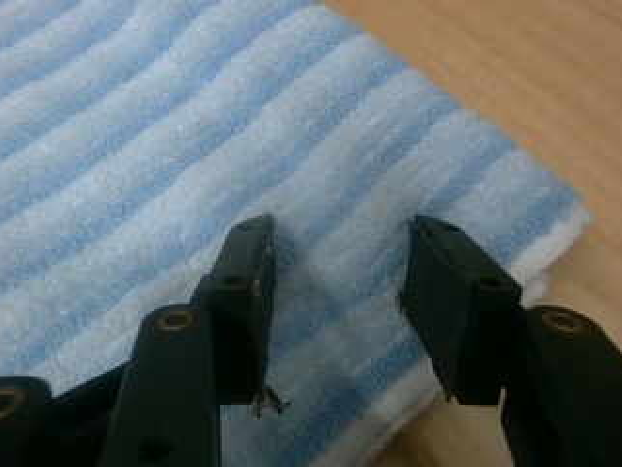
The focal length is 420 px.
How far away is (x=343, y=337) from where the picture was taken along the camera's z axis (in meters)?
0.09

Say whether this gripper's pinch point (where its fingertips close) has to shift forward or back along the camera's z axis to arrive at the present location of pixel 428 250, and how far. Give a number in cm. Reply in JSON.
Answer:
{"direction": "back", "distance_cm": 2.6}

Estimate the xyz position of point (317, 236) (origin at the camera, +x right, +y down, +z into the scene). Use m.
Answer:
(0.002, 0.001, 0.101)

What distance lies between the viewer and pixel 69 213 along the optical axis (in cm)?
11.0

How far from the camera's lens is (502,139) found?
11.4 centimetres

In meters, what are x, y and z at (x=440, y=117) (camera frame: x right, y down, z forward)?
(0.036, -0.033, 0.120)

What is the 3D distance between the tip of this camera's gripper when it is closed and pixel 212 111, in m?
0.06

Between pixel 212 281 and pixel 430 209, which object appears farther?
pixel 430 209

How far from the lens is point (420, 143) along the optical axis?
115 millimetres

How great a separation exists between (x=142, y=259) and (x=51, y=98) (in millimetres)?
77

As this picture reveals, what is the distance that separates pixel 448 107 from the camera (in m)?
0.12

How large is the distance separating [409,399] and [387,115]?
7.5cm

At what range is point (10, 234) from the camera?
10.6cm

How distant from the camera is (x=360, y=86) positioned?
0.416 ft

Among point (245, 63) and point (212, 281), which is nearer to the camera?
point (212, 281)

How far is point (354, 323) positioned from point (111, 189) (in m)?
0.07

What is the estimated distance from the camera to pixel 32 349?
0.09m

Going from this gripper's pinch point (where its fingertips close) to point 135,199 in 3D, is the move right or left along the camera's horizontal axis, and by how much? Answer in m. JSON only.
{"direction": "left", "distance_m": 0.054}

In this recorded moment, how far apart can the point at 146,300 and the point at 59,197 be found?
43 millimetres

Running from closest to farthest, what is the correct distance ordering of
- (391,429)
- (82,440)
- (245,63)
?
(82,440), (391,429), (245,63)

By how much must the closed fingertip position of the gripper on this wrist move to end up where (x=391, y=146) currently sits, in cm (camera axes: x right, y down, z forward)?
(1.6, -3.0, 0.2)

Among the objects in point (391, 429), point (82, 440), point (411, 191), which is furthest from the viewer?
point (411, 191)

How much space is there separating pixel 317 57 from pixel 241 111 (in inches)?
1.19

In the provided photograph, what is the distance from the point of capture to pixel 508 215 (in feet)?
0.34

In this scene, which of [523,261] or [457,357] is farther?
[523,261]

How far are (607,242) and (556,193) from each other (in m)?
0.03

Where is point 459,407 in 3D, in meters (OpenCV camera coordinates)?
(0.036, 0.042, 0.103)
